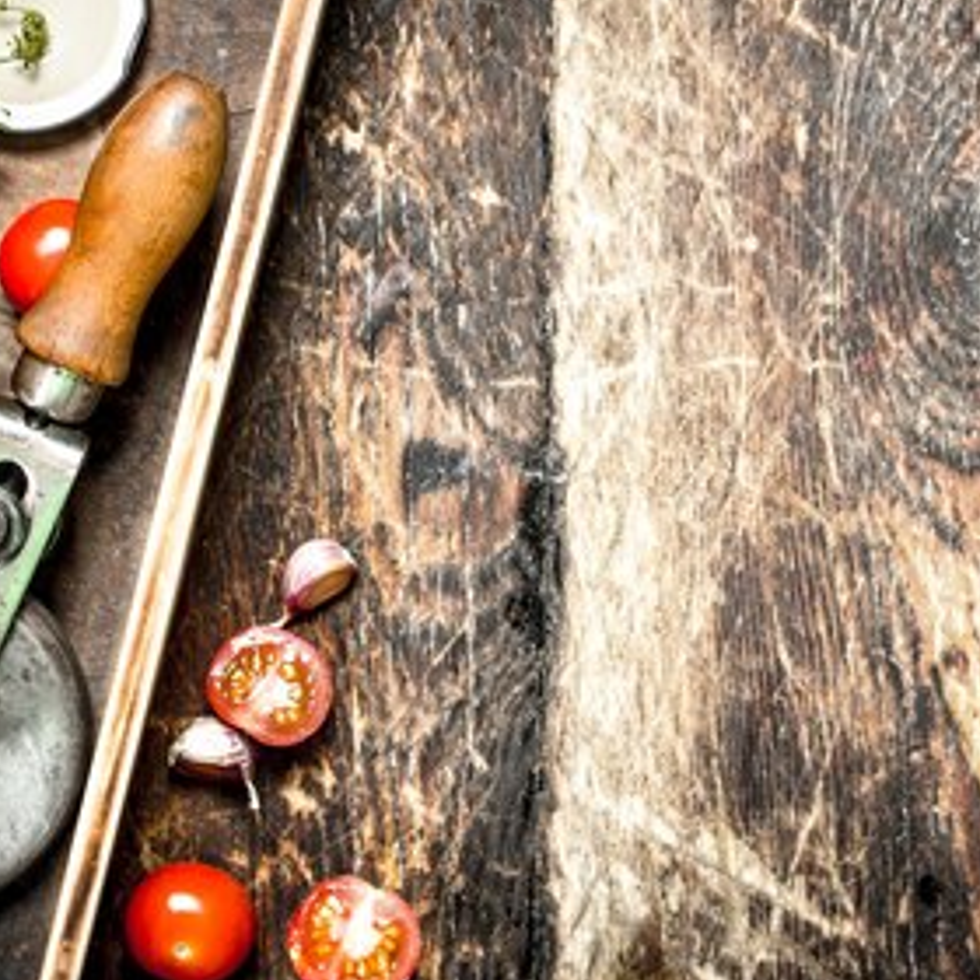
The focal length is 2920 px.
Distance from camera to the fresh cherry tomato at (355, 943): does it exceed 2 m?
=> No.
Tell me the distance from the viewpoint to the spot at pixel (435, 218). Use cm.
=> About 76.3 cm.
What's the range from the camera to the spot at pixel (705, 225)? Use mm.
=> I'd say 764 mm.
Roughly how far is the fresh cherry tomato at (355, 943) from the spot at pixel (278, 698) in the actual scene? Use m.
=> Estimated: 0.066 m.
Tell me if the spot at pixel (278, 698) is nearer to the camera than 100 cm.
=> Yes.
